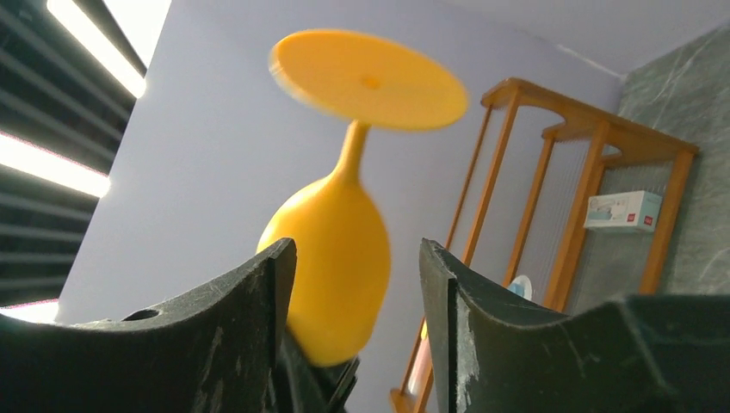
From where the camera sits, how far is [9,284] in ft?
7.236

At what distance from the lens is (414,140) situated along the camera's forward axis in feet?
2.312

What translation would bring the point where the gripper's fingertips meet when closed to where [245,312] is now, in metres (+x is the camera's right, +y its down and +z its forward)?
(-0.027, 0.009, -0.052)

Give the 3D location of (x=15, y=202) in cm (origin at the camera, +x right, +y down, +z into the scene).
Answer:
(-197.7, -1.2, 204.7)

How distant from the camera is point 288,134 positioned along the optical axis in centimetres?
67.8

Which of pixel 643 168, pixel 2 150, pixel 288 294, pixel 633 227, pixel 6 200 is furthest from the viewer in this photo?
pixel 6 200

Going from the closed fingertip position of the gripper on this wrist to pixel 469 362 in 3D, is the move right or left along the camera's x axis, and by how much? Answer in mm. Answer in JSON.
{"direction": "right", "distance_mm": 27}

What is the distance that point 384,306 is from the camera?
2.228 ft

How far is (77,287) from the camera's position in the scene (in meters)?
0.626

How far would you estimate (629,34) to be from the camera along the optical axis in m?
0.655

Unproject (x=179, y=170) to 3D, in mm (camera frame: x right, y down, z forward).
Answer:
(-338, -60, 653)

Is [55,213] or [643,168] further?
[55,213]

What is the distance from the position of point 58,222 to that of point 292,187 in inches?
101.18

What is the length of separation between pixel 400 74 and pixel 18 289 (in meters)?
3.114

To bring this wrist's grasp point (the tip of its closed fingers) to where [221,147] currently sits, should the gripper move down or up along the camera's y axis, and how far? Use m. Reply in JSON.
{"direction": "up", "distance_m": 0.120}

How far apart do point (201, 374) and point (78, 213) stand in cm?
316.5

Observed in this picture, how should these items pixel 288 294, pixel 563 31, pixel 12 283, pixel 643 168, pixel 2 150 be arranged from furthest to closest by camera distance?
pixel 12 283, pixel 2 150, pixel 563 31, pixel 643 168, pixel 288 294

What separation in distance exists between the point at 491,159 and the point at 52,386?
55.6 cm

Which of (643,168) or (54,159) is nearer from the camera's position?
(643,168)

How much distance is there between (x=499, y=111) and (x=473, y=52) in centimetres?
23.3

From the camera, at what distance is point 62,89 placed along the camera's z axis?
201.4cm

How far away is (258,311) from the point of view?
0.109 m

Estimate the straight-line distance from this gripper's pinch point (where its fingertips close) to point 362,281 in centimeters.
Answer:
5.2

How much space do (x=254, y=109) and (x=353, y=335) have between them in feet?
1.836

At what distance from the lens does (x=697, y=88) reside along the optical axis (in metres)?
0.570

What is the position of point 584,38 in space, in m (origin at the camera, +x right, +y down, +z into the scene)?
(0.404, -0.317, 0.703)

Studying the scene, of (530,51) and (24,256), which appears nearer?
(530,51)
